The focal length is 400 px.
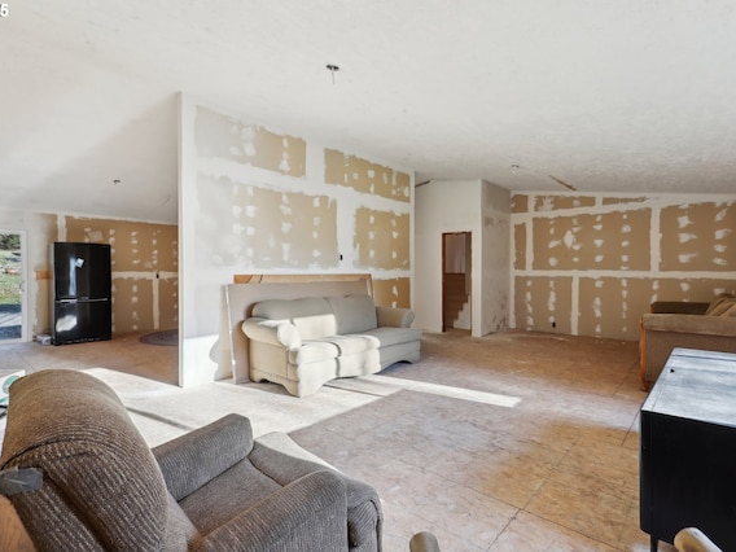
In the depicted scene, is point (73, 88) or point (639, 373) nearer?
point (73, 88)

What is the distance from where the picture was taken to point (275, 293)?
15.8ft

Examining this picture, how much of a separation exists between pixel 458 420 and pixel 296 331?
1.75 m

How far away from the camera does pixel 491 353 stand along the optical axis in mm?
5861

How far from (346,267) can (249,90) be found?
9.21 ft

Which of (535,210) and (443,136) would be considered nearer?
(443,136)

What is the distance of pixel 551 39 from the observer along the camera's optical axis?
2656mm

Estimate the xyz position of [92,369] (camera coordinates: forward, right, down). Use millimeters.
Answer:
(4820, -3320, 1133)

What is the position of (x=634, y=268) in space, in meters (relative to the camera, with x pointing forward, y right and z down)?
(7.04, 4.64, -0.12)

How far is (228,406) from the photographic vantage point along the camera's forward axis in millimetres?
3629

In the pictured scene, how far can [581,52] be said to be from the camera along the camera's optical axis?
9.06ft

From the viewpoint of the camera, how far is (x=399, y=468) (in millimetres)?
2457

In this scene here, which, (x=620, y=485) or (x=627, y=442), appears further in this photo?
(x=627, y=442)

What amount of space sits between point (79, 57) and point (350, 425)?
381cm

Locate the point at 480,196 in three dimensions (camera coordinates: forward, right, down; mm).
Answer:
(7262, 2019, -1435)

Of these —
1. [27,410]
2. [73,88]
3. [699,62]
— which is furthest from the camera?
[73,88]

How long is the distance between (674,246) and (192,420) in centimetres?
755

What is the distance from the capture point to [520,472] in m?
2.41

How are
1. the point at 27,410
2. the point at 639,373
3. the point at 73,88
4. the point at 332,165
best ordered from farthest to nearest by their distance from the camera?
1. the point at 332,165
2. the point at 639,373
3. the point at 73,88
4. the point at 27,410

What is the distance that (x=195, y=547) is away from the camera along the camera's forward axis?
953 millimetres

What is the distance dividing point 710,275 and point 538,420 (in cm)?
533

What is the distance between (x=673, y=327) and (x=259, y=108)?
15.5ft

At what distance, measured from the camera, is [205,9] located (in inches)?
103
